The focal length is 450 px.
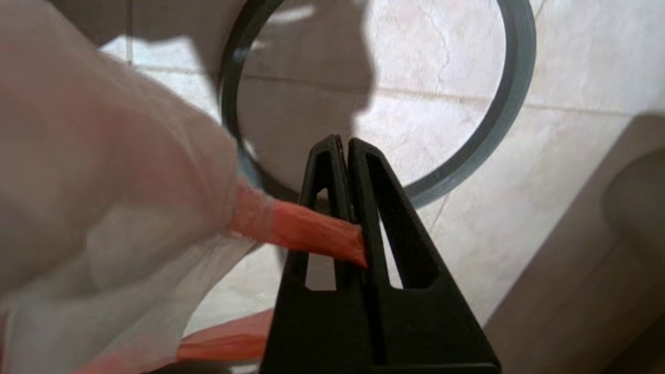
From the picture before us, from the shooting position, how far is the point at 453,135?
16.70 inches

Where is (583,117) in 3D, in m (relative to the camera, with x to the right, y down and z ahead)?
(0.250, -0.070, 0.454)

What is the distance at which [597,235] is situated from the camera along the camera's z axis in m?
0.608

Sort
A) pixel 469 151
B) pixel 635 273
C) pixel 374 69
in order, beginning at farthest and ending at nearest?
1. pixel 635 273
2. pixel 469 151
3. pixel 374 69

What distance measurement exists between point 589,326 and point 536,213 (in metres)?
0.371

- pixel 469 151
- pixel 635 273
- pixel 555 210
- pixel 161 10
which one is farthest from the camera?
pixel 635 273

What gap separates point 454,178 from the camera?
1.510 ft

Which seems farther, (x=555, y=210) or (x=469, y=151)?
(x=555, y=210)

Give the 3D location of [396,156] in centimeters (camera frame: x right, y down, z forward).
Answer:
(5.9, -2.9, 42.2)

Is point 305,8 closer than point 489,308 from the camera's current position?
Yes

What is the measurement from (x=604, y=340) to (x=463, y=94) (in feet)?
2.223

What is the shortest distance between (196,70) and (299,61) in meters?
0.076

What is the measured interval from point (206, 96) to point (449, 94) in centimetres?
20.7

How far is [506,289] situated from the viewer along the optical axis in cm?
63.8

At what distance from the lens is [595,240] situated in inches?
24.30

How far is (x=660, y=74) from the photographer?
17.46 inches

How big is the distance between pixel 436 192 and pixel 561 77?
0.157 m

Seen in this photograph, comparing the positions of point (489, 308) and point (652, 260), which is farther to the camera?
point (489, 308)

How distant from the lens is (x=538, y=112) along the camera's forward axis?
0.434 m

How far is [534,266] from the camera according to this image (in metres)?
0.619

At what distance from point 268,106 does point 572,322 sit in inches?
26.43

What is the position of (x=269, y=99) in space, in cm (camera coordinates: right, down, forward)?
(-5.0, -6.9, 34.6)

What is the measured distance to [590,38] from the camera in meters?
0.391
